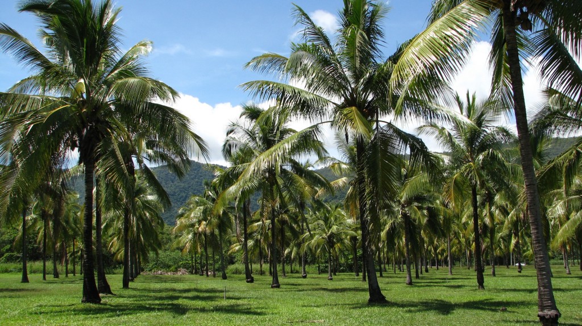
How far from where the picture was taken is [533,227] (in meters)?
8.07

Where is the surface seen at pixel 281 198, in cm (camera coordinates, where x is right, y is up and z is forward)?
(-57, -205, 2394)

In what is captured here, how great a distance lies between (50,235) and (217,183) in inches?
693

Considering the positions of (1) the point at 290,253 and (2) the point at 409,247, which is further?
(1) the point at 290,253

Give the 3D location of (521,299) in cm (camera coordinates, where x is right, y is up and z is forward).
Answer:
(867, -512, 1558)

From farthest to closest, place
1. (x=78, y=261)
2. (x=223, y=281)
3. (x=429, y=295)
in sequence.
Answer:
(x=78, y=261) > (x=223, y=281) > (x=429, y=295)

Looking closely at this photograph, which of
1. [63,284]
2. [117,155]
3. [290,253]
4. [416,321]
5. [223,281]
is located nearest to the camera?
[416,321]

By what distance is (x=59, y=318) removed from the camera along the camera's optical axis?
10.4 meters

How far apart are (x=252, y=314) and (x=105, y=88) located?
821 cm

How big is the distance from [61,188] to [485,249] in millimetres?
40594

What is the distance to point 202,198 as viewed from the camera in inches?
1523

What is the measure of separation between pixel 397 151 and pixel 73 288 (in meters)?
20.4

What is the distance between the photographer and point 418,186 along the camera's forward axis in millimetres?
17469

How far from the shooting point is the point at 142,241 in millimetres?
37969

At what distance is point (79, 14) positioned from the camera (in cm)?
1262

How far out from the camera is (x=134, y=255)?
37.3 m

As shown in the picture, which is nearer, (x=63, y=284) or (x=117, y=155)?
(x=117, y=155)

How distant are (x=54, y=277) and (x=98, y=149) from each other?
33265 millimetres

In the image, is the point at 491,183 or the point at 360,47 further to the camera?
the point at 491,183

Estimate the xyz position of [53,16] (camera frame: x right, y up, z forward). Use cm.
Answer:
(-718, 442, 1251)

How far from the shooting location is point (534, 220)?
8.01m

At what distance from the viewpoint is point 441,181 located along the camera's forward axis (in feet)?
44.6

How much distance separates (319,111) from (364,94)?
67.3 inches
